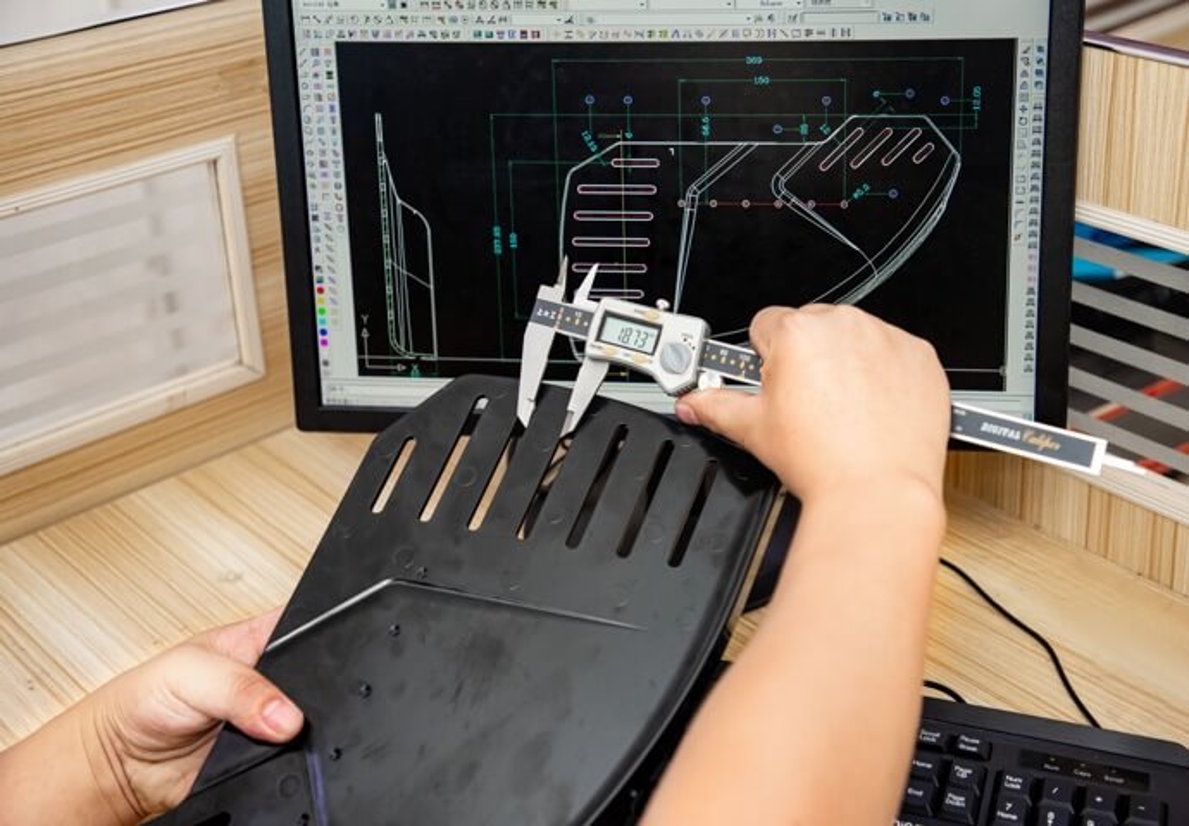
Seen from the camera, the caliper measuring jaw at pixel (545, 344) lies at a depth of 912 mm.
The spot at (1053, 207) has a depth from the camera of 998 mm.
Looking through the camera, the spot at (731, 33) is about 995 mm away.
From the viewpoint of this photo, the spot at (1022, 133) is 995 mm away.
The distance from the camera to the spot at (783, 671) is 759 mm.
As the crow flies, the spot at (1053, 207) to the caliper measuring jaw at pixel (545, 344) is 244 mm.
